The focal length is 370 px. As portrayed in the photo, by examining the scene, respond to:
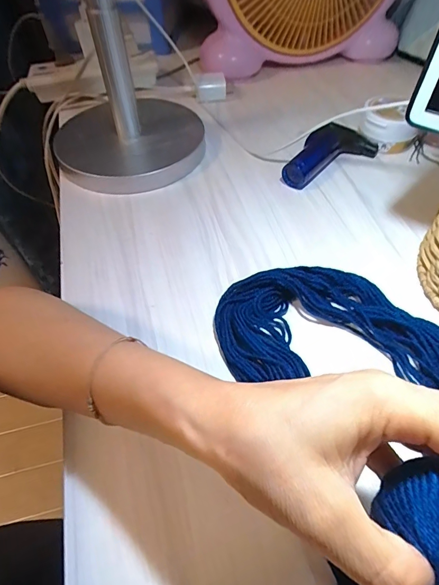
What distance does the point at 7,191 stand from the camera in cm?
69.0

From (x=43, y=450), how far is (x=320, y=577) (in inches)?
40.36

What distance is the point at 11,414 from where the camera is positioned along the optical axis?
1.076 meters

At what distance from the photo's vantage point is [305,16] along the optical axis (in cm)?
55.0

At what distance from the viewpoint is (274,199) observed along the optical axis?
412 mm

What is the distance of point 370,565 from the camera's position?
0.120m

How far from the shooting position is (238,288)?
0.991 feet

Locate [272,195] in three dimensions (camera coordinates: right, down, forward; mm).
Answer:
(59, -108, 415)

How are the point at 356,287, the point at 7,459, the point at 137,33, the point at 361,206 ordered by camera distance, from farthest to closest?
the point at 7,459 → the point at 137,33 → the point at 361,206 → the point at 356,287

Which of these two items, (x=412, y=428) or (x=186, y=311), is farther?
(x=186, y=311)

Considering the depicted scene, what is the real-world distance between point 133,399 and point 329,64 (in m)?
0.639

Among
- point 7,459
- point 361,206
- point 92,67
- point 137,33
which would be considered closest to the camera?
point 361,206

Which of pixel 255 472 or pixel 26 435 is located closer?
pixel 255 472

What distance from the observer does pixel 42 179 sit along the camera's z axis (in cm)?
67.9

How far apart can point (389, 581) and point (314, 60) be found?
0.687 metres

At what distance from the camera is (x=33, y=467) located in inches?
39.41

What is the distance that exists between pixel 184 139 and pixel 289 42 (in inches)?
11.48

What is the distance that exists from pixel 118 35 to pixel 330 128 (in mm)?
245

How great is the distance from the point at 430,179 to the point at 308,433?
0.366 m

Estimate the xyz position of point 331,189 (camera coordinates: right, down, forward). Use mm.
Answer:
(122, -112, 407)

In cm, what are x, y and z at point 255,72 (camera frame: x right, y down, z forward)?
(5.7, -34.9, 59.5)

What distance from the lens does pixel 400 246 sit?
1.236 feet

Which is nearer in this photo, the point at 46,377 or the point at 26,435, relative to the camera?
the point at 46,377
